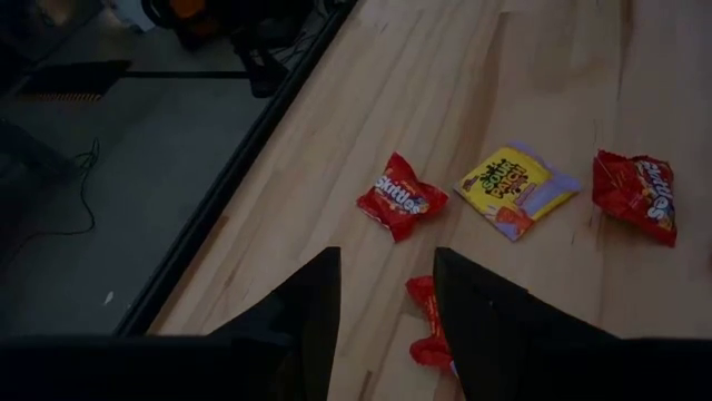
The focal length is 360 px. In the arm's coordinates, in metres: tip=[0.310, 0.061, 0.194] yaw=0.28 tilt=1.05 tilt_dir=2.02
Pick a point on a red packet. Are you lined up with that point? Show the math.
Red packet: at (431, 351)
Spot straight below the gripper: (451, 395)
Offset right in the picture ≈ -0.009 m
Offset up in the picture ≈ 0.027 m
Picture right, in the arm's axes = (cos(yaw), sin(yaw)) = (cos(0.28), sin(0.28)) = (0.961, 0.276)
Picture up, in the arm's axes = (-sin(yaw), cos(yaw)) = (-0.276, 0.961)
Move = offset right × picture right + offset up × picture up = -0.009 × (0.961, 0.276) + 0.027 × (-0.276, 0.961) = (-0.016, 0.023) m
Goal = tip + move = (0.310, 0.061) + (-0.016, 0.023) = (0.294, 0.084) m
Distance to move = √((-0.016)² + 0.023²) = 0.028 m
Lined up (within 0.02 m)? 0.028 ≥ 0.02, so no
